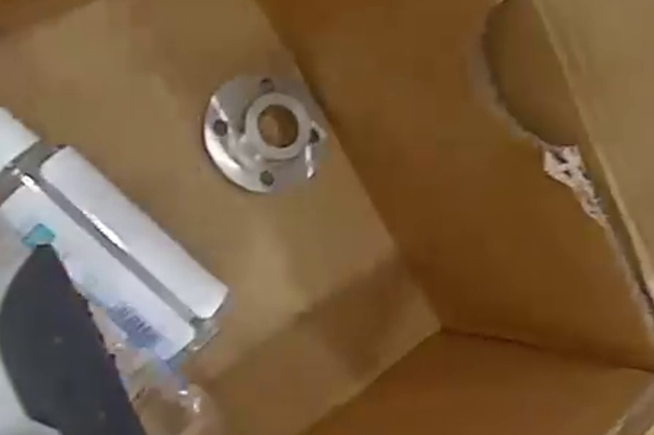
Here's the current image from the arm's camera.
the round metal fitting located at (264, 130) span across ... 55 mm
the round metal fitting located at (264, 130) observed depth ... 325 mm
